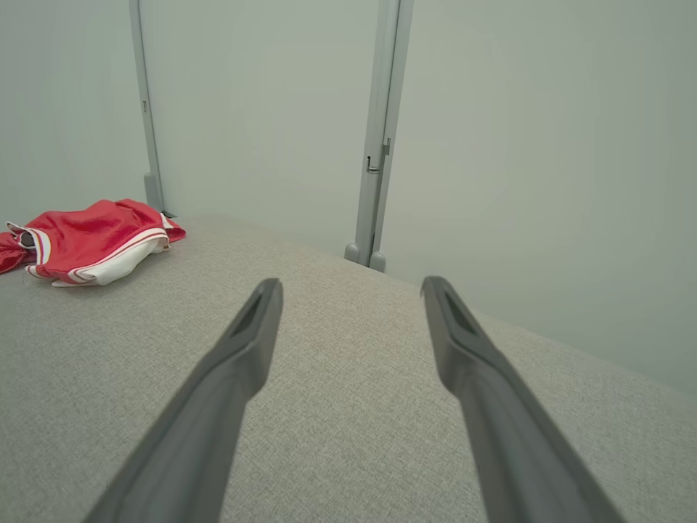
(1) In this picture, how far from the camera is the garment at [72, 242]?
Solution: around 40.4 centimeters
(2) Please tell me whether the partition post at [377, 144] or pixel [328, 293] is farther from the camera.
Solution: the partition post at [377, 144]
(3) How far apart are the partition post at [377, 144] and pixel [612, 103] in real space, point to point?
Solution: around 38.9 centimeters
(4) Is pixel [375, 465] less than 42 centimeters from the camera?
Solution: yes
